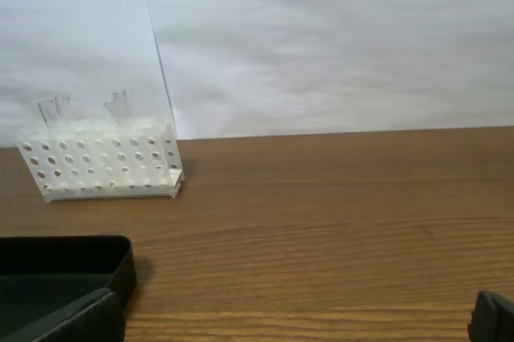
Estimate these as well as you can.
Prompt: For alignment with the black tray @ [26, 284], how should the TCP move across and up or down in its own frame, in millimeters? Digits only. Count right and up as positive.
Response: [-266, -163]

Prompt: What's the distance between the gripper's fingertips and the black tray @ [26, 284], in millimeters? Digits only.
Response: 366

